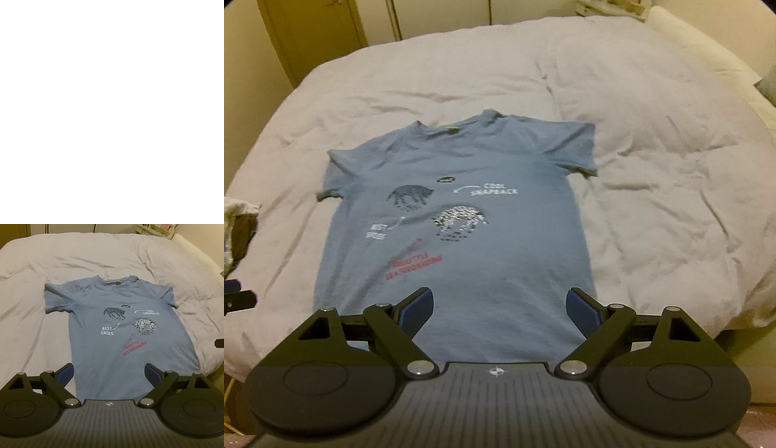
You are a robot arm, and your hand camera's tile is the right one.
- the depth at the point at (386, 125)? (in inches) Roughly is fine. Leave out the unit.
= 23
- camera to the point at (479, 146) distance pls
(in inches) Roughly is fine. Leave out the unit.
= 21
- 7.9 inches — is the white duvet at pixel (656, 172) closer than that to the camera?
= no
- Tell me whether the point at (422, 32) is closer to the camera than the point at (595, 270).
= no
